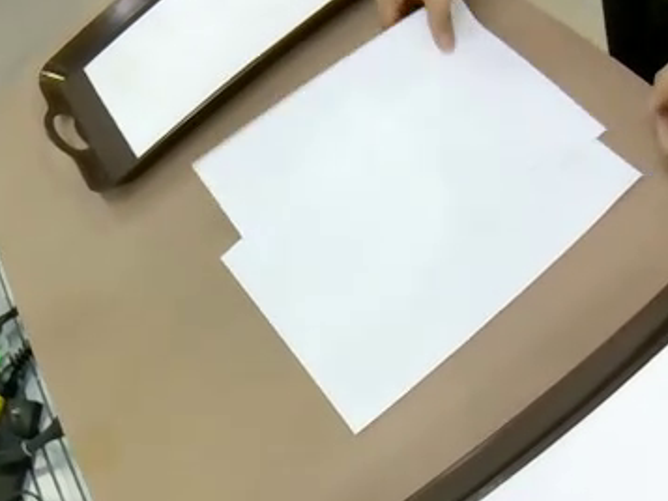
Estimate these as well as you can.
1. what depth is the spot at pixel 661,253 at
Roughly 45.5cm.
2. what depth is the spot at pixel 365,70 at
Roughly 62.8cm.
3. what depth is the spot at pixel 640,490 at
Roughly 38.6cm.
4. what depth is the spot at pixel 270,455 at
Roughly 49.8cm.
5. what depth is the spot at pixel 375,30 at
Roughly 65.0cm.
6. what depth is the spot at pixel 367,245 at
Roughly 54.6cm.
